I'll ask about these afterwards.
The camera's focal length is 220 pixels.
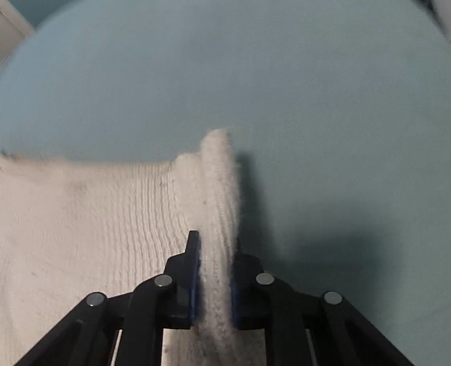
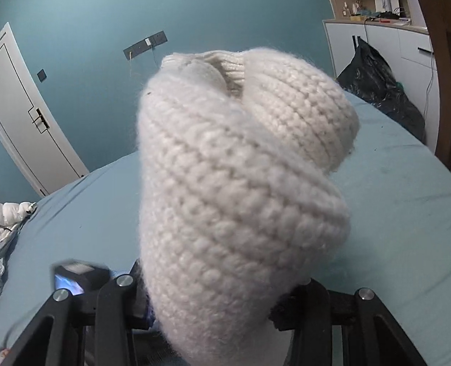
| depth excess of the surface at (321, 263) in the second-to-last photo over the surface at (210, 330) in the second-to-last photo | 1.4 inches |
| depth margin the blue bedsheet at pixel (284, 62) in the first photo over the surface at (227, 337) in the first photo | 3.0 inches |
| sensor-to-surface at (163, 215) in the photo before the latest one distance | 5.4 inches |
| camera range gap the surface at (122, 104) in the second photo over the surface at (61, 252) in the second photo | 54.6 inches |
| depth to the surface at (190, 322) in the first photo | 2.6 inches |
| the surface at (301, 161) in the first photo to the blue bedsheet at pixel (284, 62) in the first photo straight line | 3.3 inches |
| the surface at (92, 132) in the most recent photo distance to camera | 72.7 inches |
